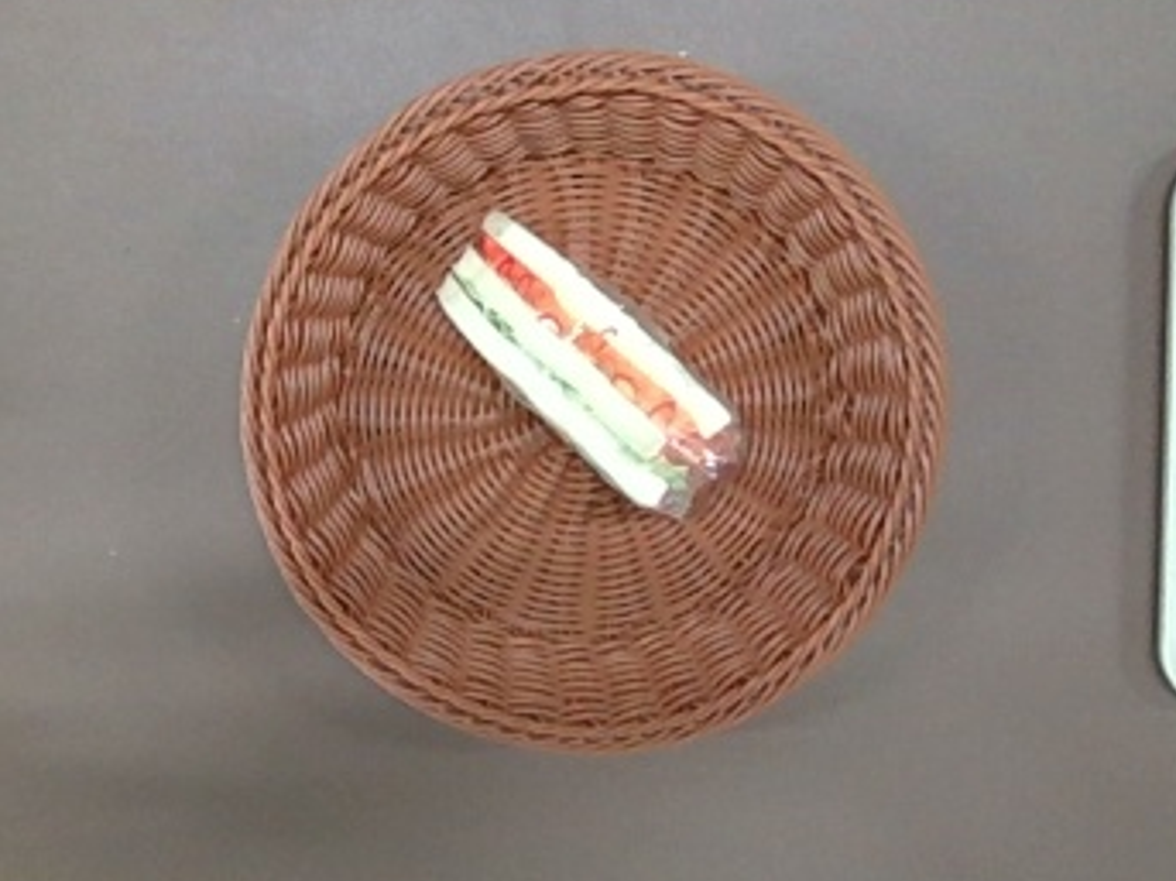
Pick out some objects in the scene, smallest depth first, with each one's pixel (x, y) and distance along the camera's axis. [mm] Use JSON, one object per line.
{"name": "packaged bread", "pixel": [570, 351], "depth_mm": 514}
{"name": "brown wicker basket", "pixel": [423, 519], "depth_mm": 606}

